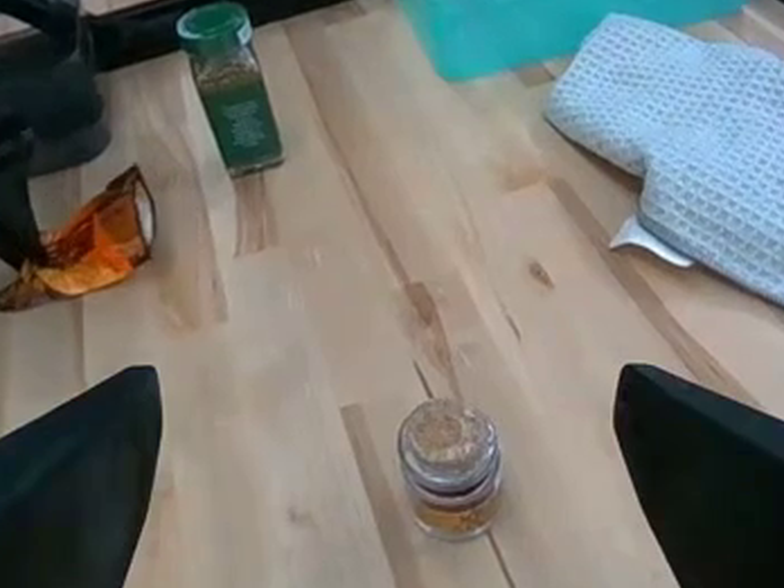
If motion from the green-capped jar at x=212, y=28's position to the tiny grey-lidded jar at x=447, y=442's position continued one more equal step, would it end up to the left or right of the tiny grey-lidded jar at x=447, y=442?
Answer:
Right
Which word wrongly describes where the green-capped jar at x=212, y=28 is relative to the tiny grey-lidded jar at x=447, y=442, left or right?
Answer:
Right
